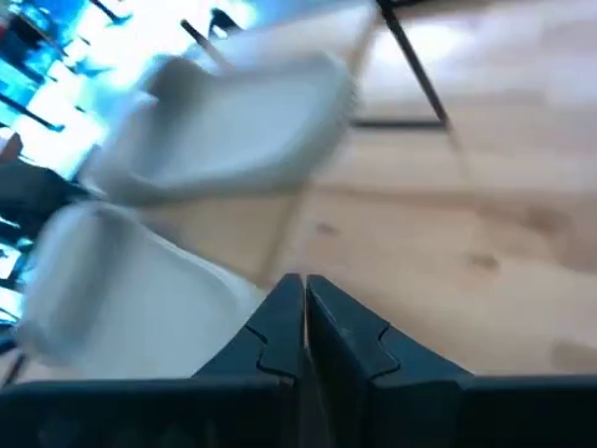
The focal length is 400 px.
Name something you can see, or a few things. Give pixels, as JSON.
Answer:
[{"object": "grey slides", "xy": [215, 118]}]

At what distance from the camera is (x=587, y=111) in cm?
31.0

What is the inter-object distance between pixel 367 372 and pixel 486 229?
0.28 meters

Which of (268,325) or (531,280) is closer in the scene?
(268,325)

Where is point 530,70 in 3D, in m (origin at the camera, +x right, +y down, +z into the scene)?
(0.195, -0.129, 0.351)

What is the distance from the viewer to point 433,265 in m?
0.32

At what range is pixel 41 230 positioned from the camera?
522 mm

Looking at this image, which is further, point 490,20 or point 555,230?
point 490,20

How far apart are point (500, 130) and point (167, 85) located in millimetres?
268

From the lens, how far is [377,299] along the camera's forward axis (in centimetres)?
33.7

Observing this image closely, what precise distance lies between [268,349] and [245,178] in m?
0.17

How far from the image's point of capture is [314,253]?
0.39m

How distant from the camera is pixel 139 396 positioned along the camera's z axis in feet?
0.11

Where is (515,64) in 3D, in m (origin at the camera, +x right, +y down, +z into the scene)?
(0.188, -0.139, 0.361)

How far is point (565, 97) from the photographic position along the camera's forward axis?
325 mm

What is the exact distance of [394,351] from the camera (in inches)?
2.64

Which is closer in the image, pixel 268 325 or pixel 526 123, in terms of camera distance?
pixel 268 325

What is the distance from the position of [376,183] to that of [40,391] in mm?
370
